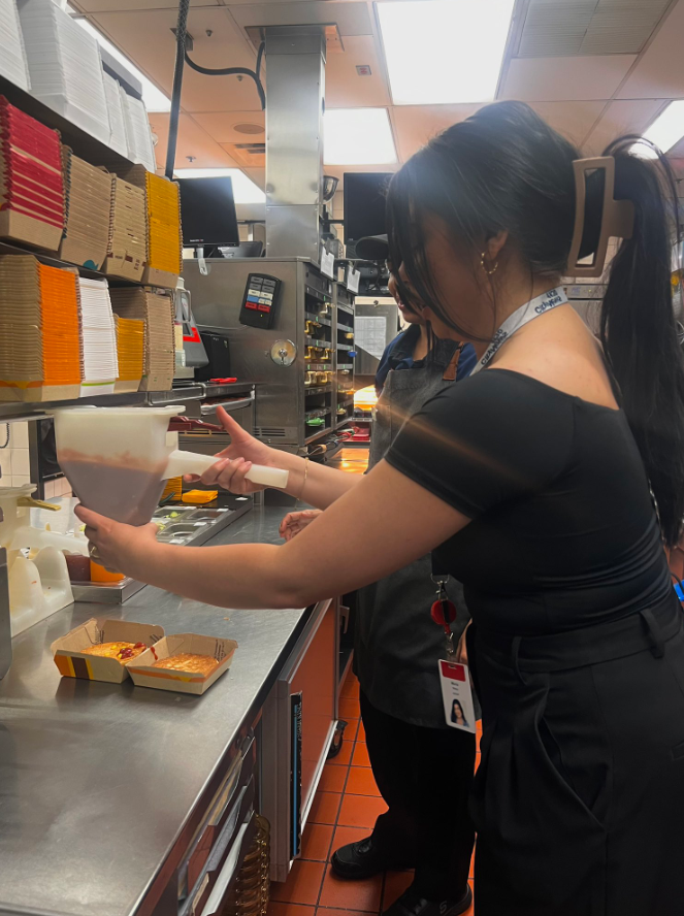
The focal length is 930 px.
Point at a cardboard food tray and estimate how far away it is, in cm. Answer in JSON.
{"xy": [95, 636], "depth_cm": 125.7}
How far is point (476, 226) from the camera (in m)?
0.901
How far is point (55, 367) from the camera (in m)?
1.110
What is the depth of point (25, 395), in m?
1.084
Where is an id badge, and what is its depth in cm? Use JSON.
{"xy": [457, 695], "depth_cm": 123.7}
